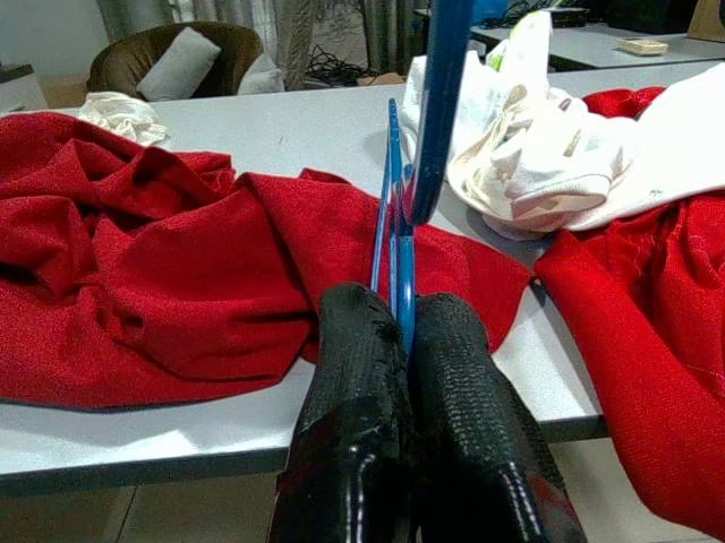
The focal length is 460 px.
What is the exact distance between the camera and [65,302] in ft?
0.87

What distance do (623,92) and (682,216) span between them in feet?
0.89

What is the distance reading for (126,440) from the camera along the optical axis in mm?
201

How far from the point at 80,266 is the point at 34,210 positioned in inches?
1.63

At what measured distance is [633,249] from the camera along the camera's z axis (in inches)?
10.80

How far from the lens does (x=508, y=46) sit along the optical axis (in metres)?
0.45

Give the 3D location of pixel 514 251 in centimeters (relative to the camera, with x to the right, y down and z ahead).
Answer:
(10.6, -1.1, 31.4)

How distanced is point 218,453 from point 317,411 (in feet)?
0.51

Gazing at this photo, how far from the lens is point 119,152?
338 mm

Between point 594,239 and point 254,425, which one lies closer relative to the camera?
point 254,425

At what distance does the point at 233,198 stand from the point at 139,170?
0.14 meters

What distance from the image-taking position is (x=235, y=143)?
556 mm

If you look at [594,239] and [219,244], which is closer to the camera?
[219,244]

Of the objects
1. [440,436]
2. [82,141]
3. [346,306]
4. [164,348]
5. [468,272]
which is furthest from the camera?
[82,141]

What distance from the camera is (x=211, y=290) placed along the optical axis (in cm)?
21.3

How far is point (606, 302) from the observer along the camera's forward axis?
0.23 meters

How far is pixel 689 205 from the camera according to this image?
0.28 meters

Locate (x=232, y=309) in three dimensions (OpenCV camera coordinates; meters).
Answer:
(-0.056, 0.019, 0.203)

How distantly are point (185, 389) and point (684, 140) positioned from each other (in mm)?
353

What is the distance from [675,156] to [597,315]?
151 millimetres

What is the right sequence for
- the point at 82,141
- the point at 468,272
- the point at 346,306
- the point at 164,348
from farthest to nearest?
the point at 82,141
the point at 468,272
the point at 164,348
the point at 346,306

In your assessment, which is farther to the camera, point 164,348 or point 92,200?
point 92,200

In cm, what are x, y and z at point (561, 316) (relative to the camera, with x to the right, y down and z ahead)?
(11.2, 2.7, 25.5)
